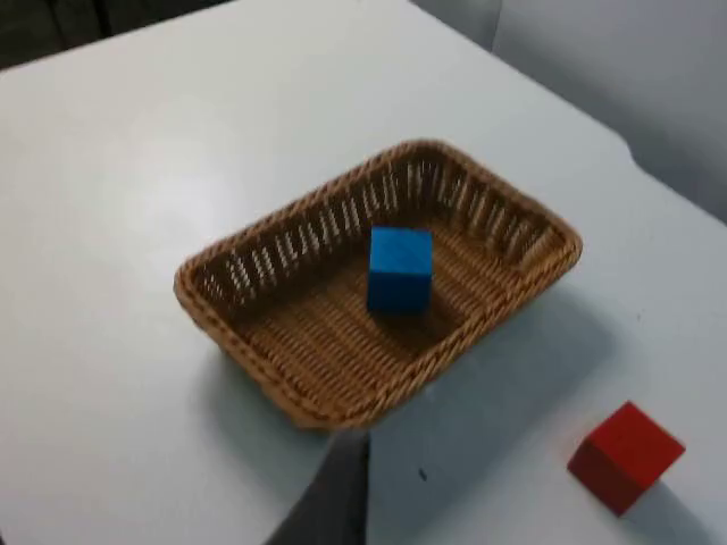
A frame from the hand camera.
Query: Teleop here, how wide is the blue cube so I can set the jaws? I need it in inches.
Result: 1.9
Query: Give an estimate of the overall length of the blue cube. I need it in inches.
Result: 2.7
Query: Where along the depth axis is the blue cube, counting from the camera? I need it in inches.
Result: 21.4
